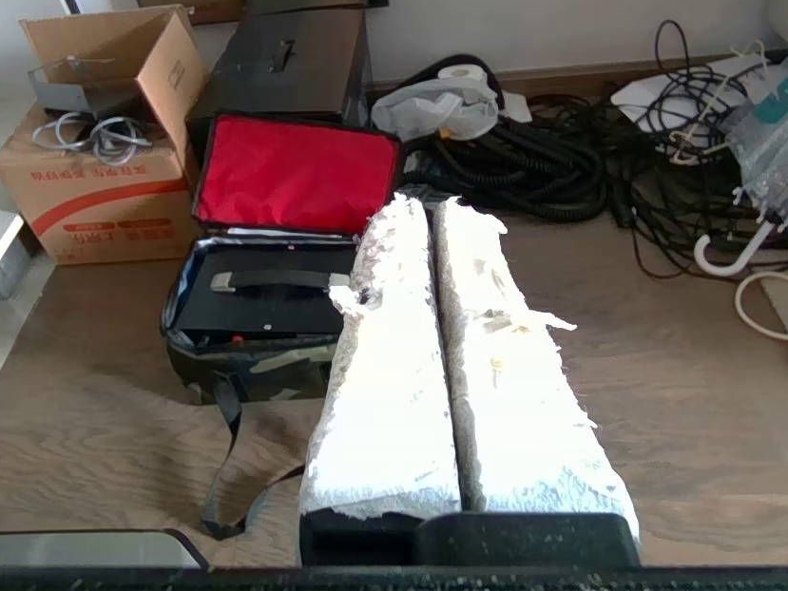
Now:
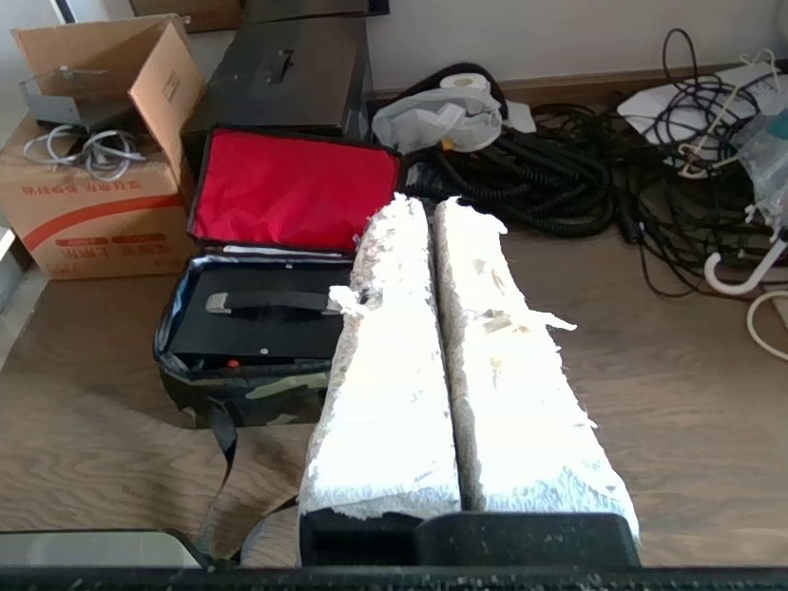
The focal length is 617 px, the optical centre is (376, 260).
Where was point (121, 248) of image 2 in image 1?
[127, 233]
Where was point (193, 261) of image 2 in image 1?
[198, 243]
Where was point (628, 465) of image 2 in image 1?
[619, 436]
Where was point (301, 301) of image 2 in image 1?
[303, 279]
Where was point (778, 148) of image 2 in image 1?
[763, 132]
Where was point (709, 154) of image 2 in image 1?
[700, 141]
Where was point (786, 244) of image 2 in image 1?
[772, 225]
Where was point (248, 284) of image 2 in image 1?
[252, 264]
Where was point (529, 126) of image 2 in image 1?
[525, 116]
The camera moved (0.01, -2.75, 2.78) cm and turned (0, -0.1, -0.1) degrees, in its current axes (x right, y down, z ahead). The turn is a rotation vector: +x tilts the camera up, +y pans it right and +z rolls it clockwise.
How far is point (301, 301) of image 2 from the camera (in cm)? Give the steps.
Same point in image 1: (303, 279)
Lens distortion: small
With the camera's turn undone = (303, 279) rotated by (0, 0.1, 0.1) degrees = (304, 279)
Disparity in y = 279 - 301 = -22 px
Pixels from centre = 279 - 260 = 19 px
Depth = (focal length * move down - pixels from centre * move ahead) / disparity = (617 * (-2.75) - 19 * 2.78) / (-22) = (-1696.75 - 52.82) / (-22) = -1749.57 / (-22) = 79.5 cm
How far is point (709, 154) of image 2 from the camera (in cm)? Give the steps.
Same point in image 1: (700, 141)
Lens distortion: small
With the camera's turn undone = (700, 141) rotated by (0, 0.1, 0.1) degrees = (702, 141)
Disparity in y = 141 - 154 = -13 px
Pixels from centre = 141 - 260 = -119 px
Depth = (focal length * move down - pixels from centre * move ahead) / disparity = (617 * (-2.75) - (-119) * 2.78) / (-13) = (-1696.75 - (-330.82)) / (-13) = -1365.93 / (-13) = 105.1 cm
